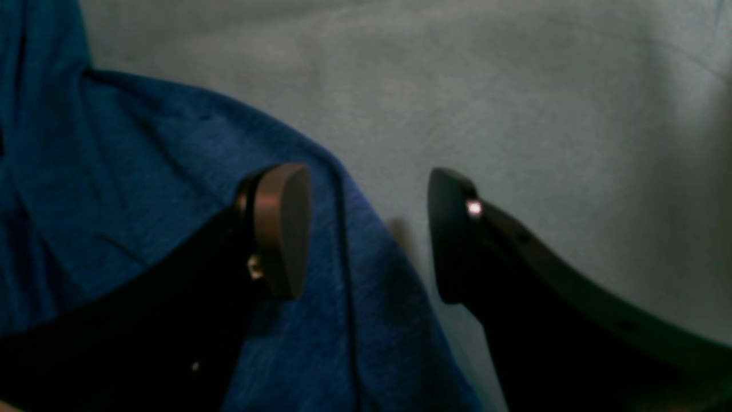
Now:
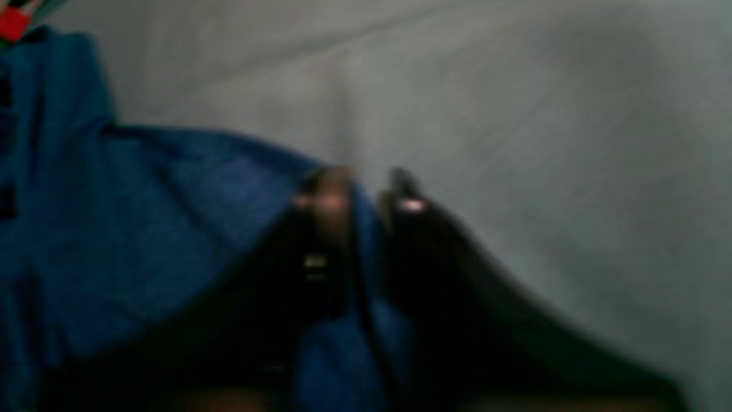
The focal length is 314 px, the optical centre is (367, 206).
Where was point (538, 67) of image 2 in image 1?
[466, 79]
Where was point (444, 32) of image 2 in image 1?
[399, 34]
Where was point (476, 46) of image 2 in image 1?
[423, 52]
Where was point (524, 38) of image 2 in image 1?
[460, 51]
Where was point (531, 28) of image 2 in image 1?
[467, 43]
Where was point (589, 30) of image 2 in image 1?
[509, 53]
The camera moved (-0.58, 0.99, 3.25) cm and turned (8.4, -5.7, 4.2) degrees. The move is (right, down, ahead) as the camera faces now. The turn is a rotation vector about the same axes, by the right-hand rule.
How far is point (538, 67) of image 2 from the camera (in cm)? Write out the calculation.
Same point in image 1: (466, 79)
Lens distortion: small
With the camera's turn undone = (466, 79) rotated by (-8.4, 5.7, -4.2) degrees = (488, 119)
Parallax in y = 119 − 67 = 52 px
Pixels from centre = 119 − 206 = -87 px
Depth = (focal length × move down − pixels from centre × move ahead) / parallax = (314 × 0.99 − (-87) × 3.25) / 52 = (310.86 − (-282.75)) / 52 = 593.61 / 52 = 11.4 cm
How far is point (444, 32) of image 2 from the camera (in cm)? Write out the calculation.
Same point in image 1: (399, 34)
Lens distortion: small
With the camera's turn undone = (399, 34) rotated by (-8.4, 5.7, -4.2) degrees = (417, 85)
Parallax in y = 85 − 32 = 53 px
Pixels from centre = 85 − 206 = -121 px
Depth = (focal length × move down − pixels from centre × move ahead) / parallax = (314 × 0.99 − (-121) × 3.25) / 53 = (310.86 − (-393.25)) / 53 = 704.11 / 53 = 13.3 cm
